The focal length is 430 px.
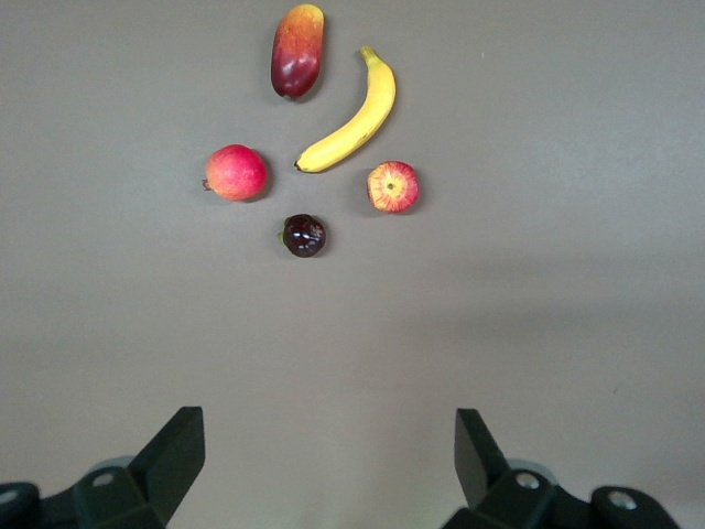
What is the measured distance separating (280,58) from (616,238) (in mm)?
529

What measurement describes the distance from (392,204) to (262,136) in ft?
0.722

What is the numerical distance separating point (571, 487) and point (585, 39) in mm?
666

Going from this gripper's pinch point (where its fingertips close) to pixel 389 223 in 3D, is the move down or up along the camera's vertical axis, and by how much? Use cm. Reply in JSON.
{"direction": "up", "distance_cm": 13.0}

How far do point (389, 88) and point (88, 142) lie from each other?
447mm

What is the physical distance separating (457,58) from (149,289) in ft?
1.855

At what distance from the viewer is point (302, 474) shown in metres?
0.684

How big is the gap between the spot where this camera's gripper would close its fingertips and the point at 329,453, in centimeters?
56.4

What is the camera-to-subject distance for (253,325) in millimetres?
655

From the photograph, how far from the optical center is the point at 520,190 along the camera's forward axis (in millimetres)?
610

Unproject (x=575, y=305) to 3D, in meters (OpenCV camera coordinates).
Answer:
(0.324, 0.054, 0.627)

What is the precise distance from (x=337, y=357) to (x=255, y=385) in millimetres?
138

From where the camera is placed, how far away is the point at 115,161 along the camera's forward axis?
2.063 ft

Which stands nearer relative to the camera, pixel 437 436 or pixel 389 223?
pixel 389 223

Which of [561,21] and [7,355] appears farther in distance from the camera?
[7,355]

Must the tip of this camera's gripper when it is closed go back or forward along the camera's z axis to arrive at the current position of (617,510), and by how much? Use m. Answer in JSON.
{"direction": "back", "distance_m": 0.072}

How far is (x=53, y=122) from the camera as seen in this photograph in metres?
0.624

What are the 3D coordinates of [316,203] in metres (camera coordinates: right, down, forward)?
(-0.058, -0.096, 0.626)

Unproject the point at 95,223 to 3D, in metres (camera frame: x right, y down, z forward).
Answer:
(-0.395, -0.070, 0.642)

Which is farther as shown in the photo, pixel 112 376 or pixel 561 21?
pixel 112 376

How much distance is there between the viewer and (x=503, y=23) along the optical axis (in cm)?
58.2

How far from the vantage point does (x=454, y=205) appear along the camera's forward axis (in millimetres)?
617

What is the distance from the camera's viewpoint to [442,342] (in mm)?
645

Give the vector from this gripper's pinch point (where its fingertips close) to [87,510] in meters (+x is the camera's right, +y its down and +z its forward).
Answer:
(-0.049, -0.009, -0.071)

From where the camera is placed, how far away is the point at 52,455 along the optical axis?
698 mm
